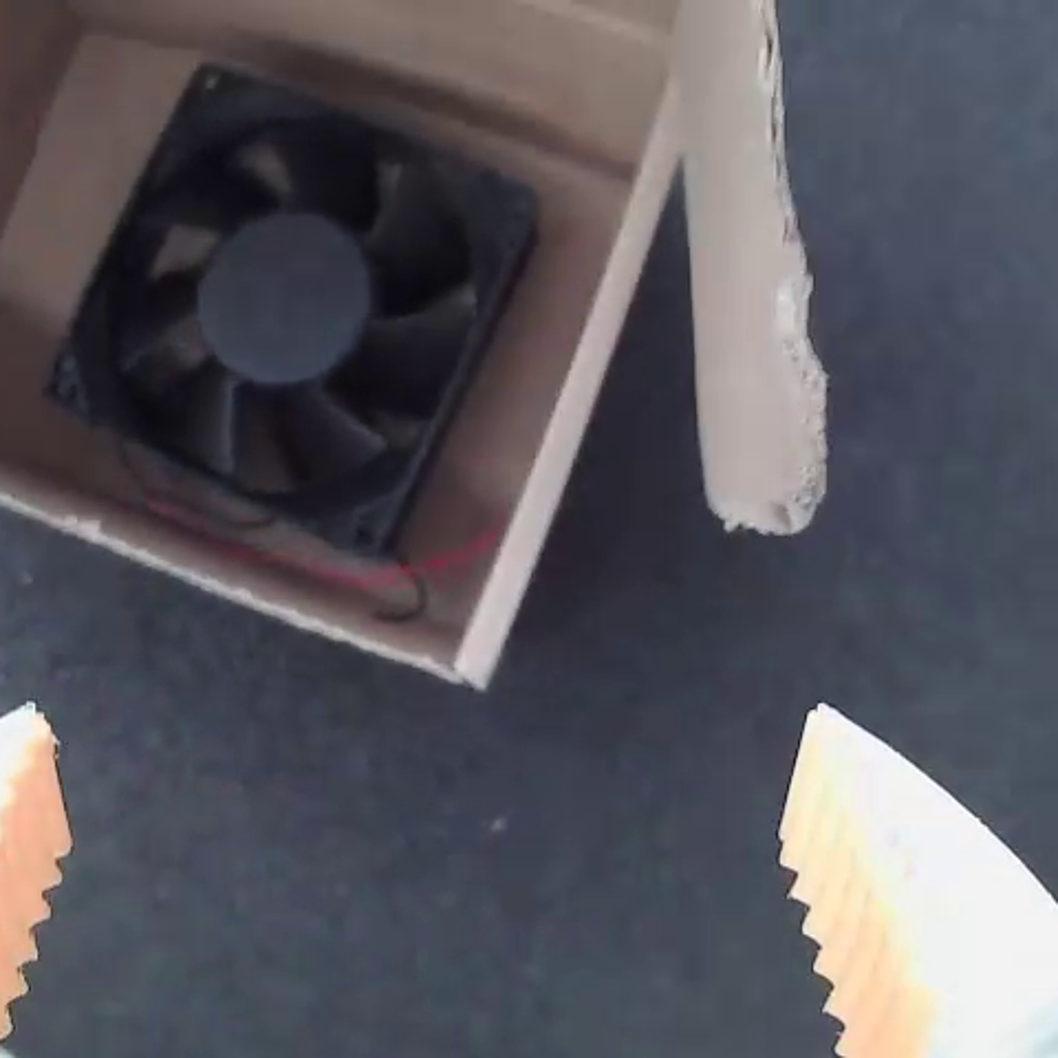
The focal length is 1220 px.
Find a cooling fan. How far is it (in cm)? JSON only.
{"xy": [289, 333], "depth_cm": 27.4}
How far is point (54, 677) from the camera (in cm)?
31.3
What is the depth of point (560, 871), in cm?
30.1
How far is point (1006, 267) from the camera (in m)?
0.291
